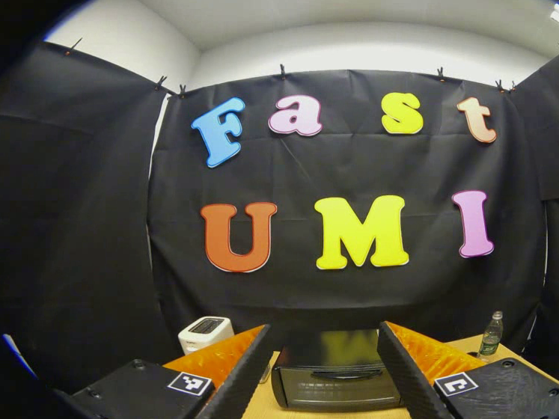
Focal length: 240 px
camera-to-surface at (238, 244) distance - 0.94 meters
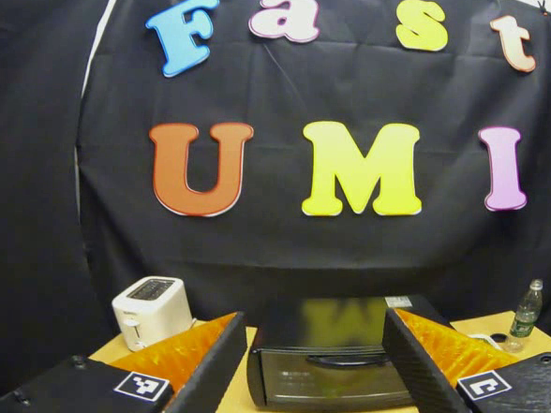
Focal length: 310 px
camera-to-surface at (499, 370) distance - 0.06 meters
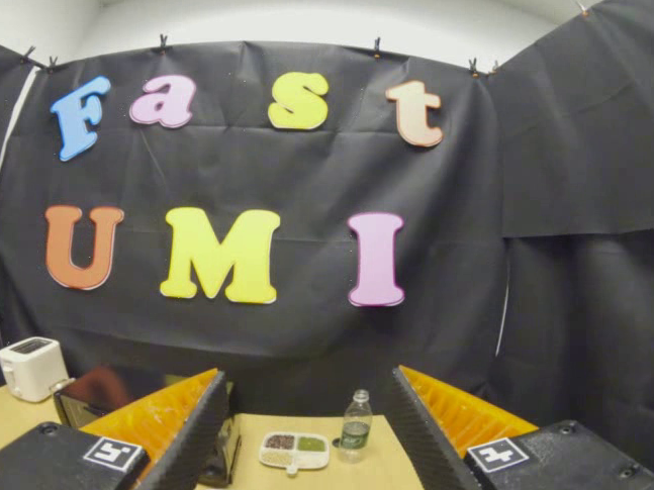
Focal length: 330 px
camera-to-surface at (105, 137) distance - 0.86 meters
